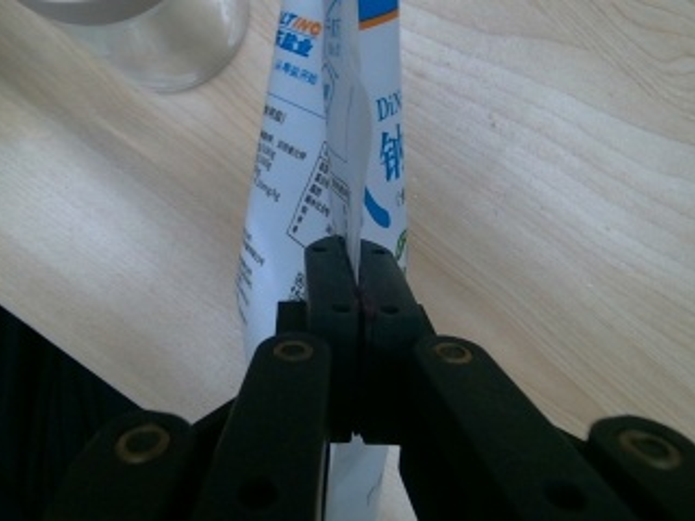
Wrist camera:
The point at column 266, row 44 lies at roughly 22.1 cm from the camera.
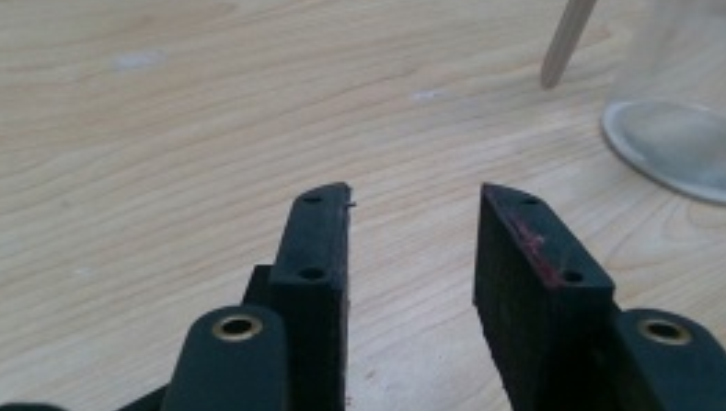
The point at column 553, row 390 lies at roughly 7.7 cm from the camera.
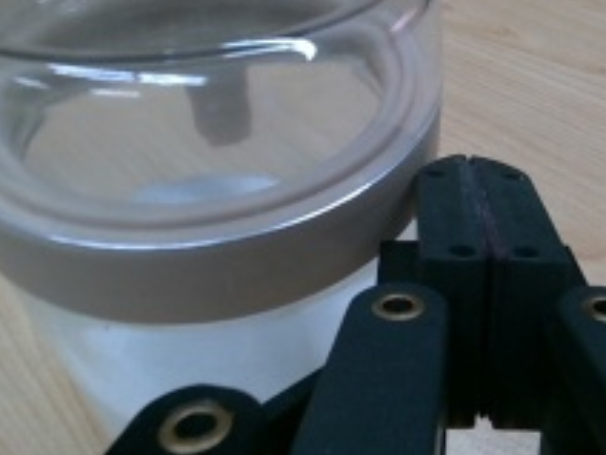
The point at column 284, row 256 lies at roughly 7.2 cm from the camera.
